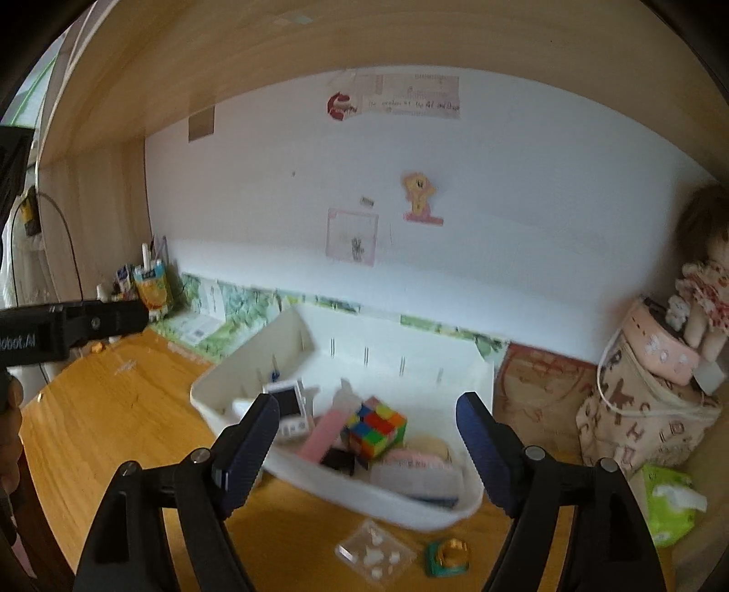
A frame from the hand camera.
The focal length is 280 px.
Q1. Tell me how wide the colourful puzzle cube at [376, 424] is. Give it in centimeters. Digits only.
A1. 6.7

